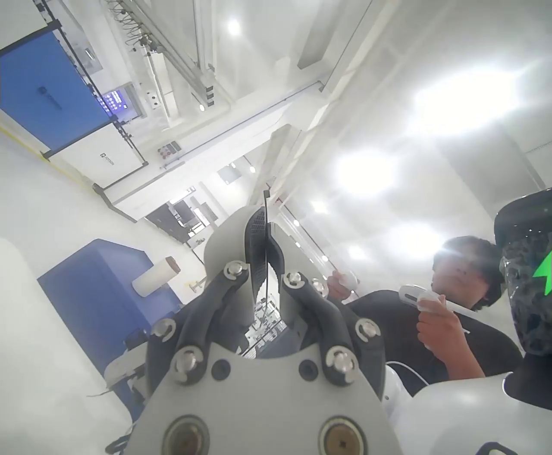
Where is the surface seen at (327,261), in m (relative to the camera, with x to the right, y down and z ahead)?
(3.137, 1.785, 10.851)

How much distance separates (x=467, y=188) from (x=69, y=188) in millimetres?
9323

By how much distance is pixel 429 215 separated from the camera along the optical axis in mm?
6832

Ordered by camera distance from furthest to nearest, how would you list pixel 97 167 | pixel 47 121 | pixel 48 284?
pixel 97 167
pixel 47 121
pixel 48 284

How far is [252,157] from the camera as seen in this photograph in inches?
354.51

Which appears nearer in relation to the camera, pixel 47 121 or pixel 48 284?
pixel 48 284

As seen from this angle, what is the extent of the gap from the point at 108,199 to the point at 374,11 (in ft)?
22.178

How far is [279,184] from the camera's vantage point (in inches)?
376.96

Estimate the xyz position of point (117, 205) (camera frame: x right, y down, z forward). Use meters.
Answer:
(-3.163, -0.453, 4.198)

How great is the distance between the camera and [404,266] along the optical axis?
27.355ft

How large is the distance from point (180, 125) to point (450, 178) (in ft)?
25.068

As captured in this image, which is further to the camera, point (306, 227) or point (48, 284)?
point (306, 227)

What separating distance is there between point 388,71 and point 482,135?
305.9 cm

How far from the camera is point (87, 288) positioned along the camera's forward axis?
1.951 feet

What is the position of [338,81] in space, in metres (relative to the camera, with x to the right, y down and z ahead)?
(1.860, -3.884, 5.336)

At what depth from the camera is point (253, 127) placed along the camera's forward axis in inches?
206.24

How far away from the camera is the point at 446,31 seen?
13.821 ft

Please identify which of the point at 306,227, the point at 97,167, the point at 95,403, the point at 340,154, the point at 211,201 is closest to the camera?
the point at 95,403

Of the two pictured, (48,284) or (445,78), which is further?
(445,78)

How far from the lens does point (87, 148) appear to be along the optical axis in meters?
3.089

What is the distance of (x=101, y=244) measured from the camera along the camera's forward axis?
2.167ft

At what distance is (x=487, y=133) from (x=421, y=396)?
772.5 centimetres

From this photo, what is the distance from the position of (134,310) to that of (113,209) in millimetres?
4637
